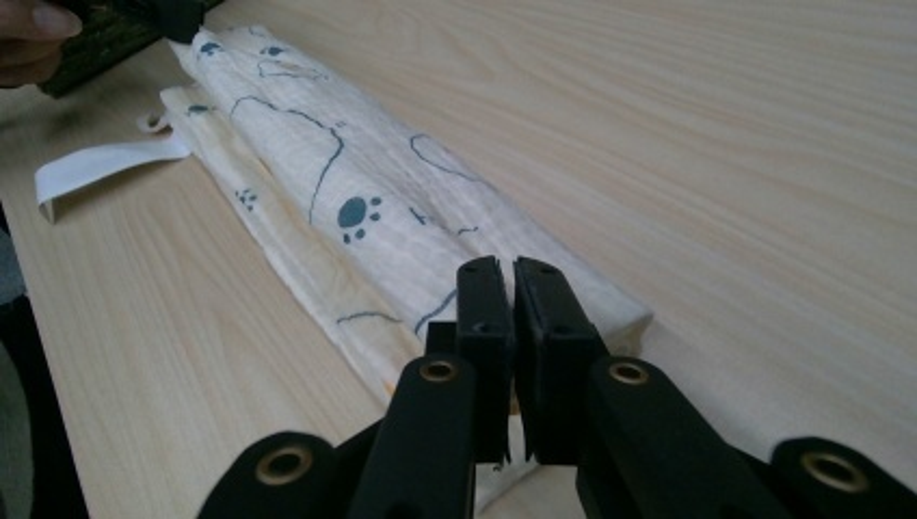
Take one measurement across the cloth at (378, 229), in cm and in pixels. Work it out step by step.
Physical span ≈ 8.6 cm
Opposite edges: (312, 312), (444, 147)
Apparent span = √((444 − 312)² + (312 − 147)²) = 211 px
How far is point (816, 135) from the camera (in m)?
0.18
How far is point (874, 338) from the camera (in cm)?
13.2
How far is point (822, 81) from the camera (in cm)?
19.1
